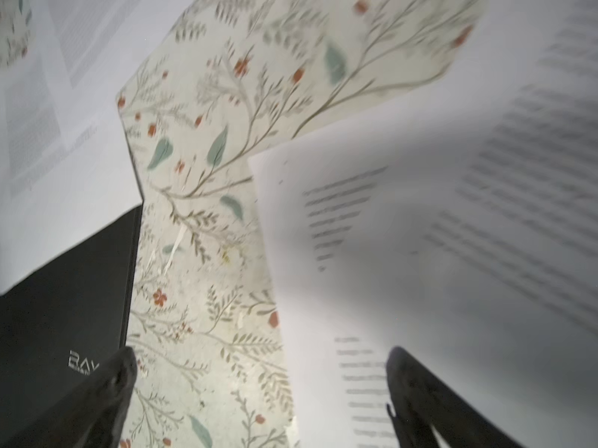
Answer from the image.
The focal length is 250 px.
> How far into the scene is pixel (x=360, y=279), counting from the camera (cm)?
Roughly 14.9 centimetres.
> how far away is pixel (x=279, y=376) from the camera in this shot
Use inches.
Close to 6.3 inches.
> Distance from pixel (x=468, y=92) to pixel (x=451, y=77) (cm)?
It comes to 1.1 centimetres.
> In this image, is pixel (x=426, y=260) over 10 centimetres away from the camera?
yes
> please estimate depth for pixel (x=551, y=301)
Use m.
About 0.126 metres.
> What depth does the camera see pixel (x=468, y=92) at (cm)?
Roughly 13.9 centimetres from the viewpoint.
